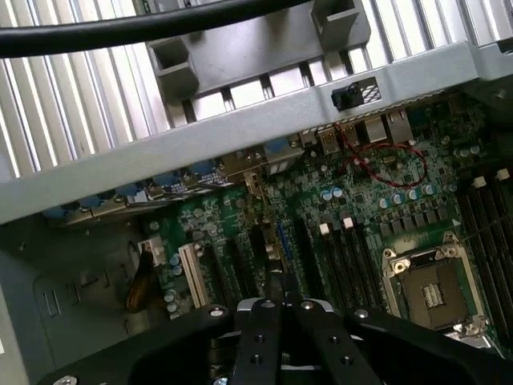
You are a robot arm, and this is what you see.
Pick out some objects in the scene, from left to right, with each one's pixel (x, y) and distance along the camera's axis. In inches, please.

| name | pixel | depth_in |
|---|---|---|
| dark brown object | [144, 289] | 8.7 |
| red wire | [356, 153] | 10.7 |
| green motherboard | [385, 228] | 10.8 |

